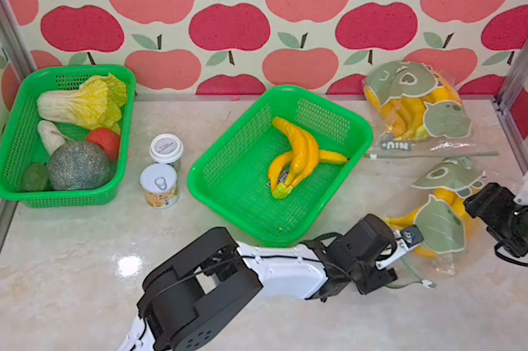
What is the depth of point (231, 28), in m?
1.12
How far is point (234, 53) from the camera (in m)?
1.18
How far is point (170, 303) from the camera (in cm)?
55.3
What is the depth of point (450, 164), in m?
0.98
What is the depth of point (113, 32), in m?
1.13
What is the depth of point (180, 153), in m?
1.04
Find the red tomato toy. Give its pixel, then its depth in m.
(103, 137), 1.066 m
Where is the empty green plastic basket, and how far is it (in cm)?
(232, 174), 107.7 cm
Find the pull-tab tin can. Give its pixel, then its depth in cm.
(159, 181), 100.8 cm
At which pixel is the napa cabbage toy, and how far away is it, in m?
(98, 103), 1.086 m
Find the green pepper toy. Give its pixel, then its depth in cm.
(36, 177), 101.5 cm
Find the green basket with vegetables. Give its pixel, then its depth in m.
(66, 137), 1.111 m
